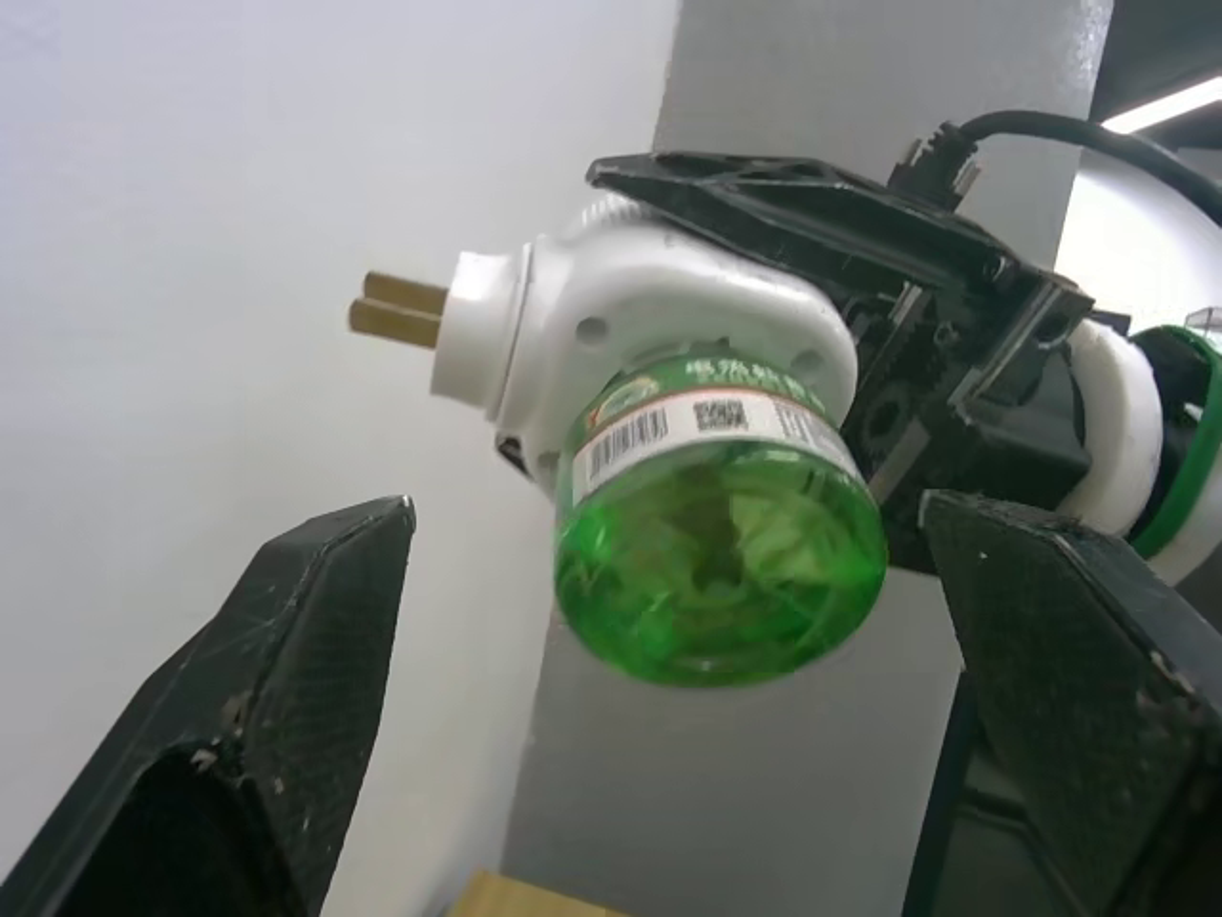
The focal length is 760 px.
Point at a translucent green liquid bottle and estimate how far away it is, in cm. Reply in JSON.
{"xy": [778, 583], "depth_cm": 10.7}
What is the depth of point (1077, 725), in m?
0.071
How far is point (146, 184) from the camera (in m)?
0.231
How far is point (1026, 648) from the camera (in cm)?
8.0
